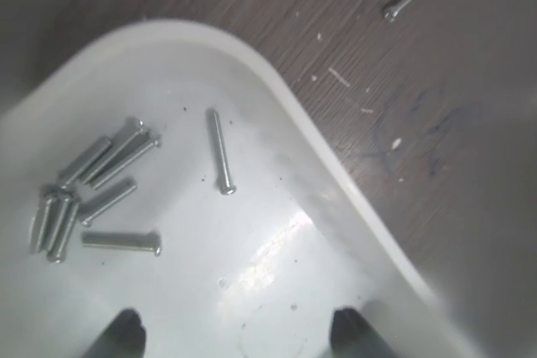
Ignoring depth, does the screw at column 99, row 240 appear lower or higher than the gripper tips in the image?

Higher

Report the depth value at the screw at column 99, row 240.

16.3 centimetres

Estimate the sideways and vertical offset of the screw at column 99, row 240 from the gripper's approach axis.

Left 7.1 centimetres, then down 2.0 centimetres

